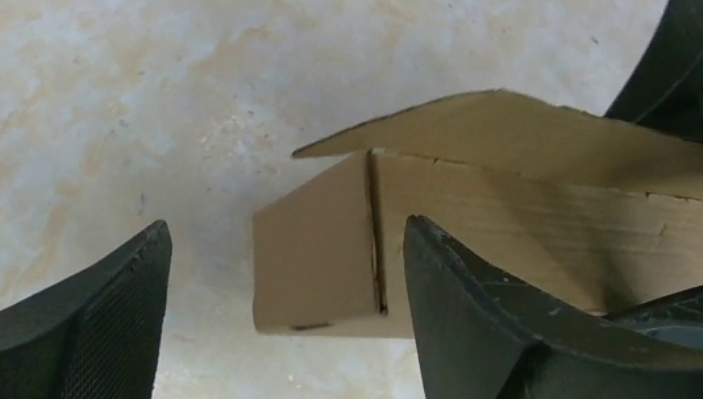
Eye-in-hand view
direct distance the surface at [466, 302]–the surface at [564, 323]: 17 millimeters
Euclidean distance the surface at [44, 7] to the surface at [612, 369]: 292 millimeters
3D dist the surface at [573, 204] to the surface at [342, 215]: 90 millimeters
